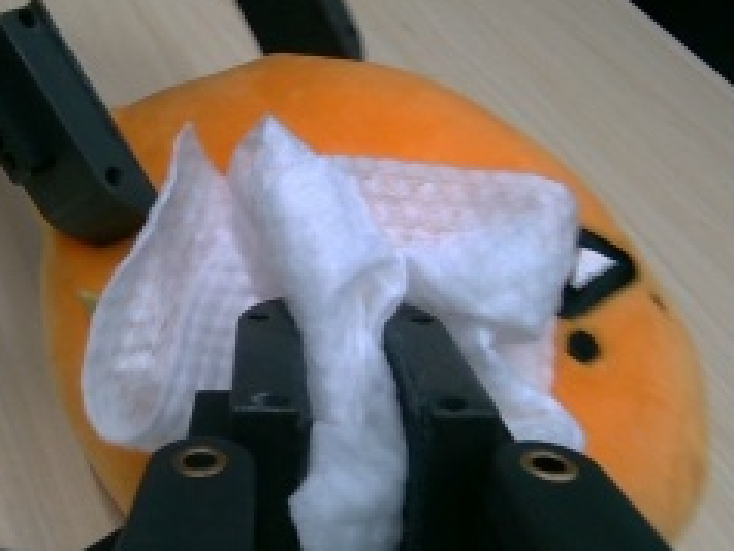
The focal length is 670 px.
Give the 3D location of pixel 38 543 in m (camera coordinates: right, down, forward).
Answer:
(-0.074, 0.061, 0.141)

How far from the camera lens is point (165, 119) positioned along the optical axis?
13.7 cm

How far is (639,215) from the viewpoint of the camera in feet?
1.130

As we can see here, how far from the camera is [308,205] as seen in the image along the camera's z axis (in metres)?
0.102

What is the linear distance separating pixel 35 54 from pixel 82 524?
4.12 inches

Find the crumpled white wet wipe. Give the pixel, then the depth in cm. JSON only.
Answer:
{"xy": [339, 289], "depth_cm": 9.4}

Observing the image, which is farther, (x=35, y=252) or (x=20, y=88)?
(x=35, y=252)

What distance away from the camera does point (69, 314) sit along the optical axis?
0.119m

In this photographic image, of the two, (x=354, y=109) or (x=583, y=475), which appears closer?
(x=583, y=475)

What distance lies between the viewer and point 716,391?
0.277 m

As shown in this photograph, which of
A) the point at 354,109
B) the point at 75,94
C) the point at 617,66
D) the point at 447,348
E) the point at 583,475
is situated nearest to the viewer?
the point at 583,475

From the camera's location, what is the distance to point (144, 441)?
9.8 centimetres

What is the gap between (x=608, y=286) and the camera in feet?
0.395

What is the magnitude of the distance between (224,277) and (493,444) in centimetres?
5.3

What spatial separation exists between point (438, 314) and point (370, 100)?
0.170 ft

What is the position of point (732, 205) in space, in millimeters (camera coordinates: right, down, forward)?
(190, -36, 389)

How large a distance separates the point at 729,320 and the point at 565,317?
23.4 cm

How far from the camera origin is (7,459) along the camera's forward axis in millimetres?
149
